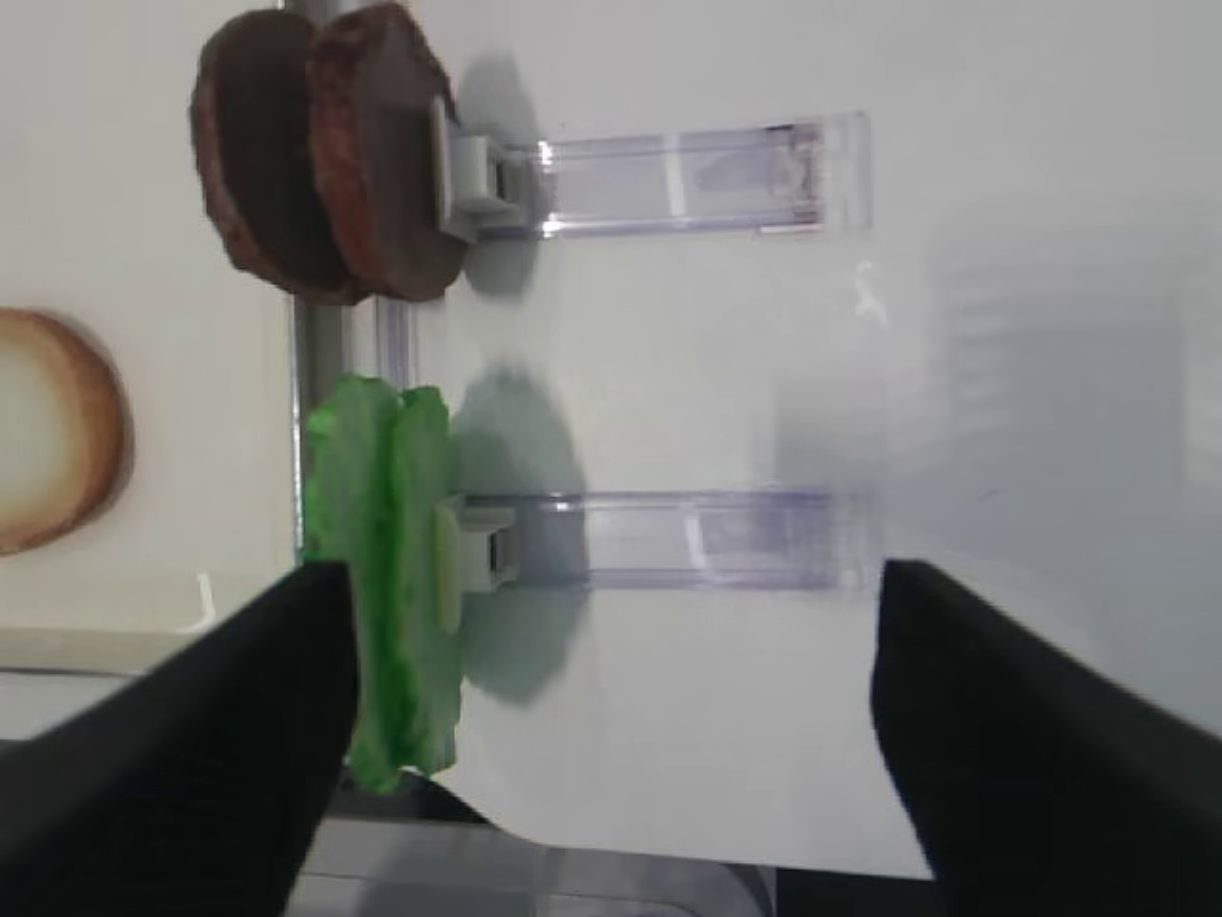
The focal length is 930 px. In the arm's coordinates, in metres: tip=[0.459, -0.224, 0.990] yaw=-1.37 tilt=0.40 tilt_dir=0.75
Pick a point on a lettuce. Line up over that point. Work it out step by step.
Lettuce: at (392, 575)
Going straight down, the gripper lands at: (739, 480)
Gap right in the picture: about -0.083 m
Gap up in the picture: about -0.018 m
Picture right, in the arm's axes = (cos(yaw), sin(yaw)) = (cos(-1.37), sin(-1.37)) = (0.199, -0.980)
Picture up, in the arm's axes = (-sin(yaw), cos(yaw)) = (0.980, 0.199)
Move = gap right * picture right + gap up * picture up = -0.083 * (0.199, -0.980) + (-0.018) * (0.980, 0.199) = (-0.034, 0.078) m
Target = tip + move = (0.459, -0.224) + (-0.034, 0.078) = (0.425, -0.146) m
Length of the move = sqrt((-0.034)^2 + 0.078^2) = 0.085 m
Lined up to begin with (within 0.02 m)? 0.085 >= 0.02, so no
